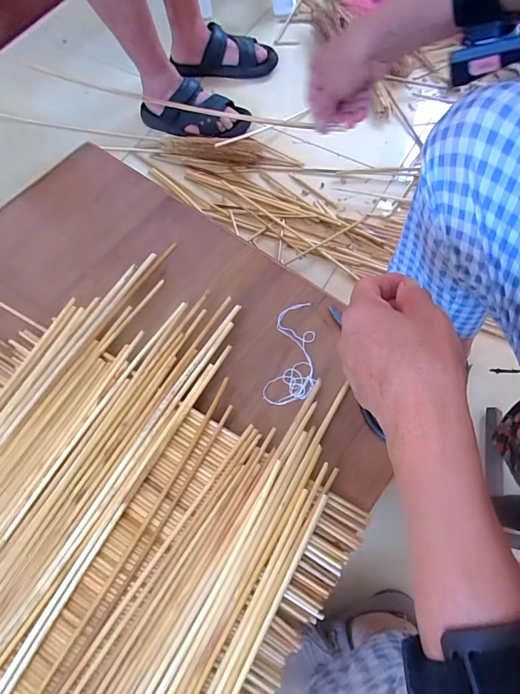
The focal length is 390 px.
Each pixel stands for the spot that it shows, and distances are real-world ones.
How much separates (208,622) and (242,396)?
8.93 inches

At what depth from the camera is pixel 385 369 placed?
0.208 metres

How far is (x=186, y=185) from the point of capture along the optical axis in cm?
93.9

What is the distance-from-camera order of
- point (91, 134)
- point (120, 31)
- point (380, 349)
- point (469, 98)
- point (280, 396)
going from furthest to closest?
point (91, 134), point (120, 31), point (280, 396), point (469, 98), point (380, 349)

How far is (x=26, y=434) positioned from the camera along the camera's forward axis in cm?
45.5

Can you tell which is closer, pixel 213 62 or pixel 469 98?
pixel 469 98

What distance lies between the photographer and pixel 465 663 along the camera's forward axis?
0.139m

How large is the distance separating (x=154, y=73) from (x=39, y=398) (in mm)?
828

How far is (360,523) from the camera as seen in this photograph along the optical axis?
1.278 ft

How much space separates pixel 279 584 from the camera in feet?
1.217

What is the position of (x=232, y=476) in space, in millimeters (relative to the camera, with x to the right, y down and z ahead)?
(-28, 140, 419)

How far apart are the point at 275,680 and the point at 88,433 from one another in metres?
0.310

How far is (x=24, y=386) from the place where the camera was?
1.573ft

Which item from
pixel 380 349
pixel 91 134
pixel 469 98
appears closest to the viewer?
pixel 380 349

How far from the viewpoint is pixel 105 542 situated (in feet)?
1.346

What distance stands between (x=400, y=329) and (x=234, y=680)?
352 millimetres

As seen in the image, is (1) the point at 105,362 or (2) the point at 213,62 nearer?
(1) the point at 105,362

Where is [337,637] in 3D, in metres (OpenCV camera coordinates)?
(0.104, 0.383, 0.493)

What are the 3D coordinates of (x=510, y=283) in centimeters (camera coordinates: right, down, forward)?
(24.6, -6.1, 35.6)

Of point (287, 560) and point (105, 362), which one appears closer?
point (287, 560)

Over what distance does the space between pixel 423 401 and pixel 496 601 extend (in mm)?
86

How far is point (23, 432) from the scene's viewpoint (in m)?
0.456

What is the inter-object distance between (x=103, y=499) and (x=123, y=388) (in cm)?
12.1
